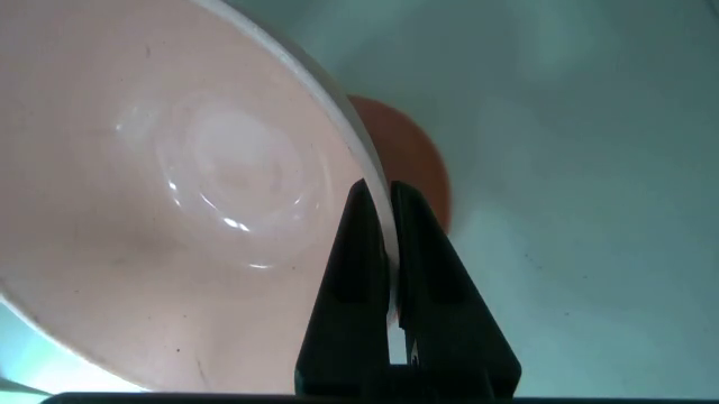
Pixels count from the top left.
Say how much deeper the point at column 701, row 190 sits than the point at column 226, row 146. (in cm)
4.0 centimetres.
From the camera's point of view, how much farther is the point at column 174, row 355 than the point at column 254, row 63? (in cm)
3.3 centimetres.
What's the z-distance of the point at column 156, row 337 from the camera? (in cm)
15.2 centimetres.
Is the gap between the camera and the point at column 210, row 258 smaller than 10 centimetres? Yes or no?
No.
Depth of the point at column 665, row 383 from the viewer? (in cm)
14.6 centimetres.
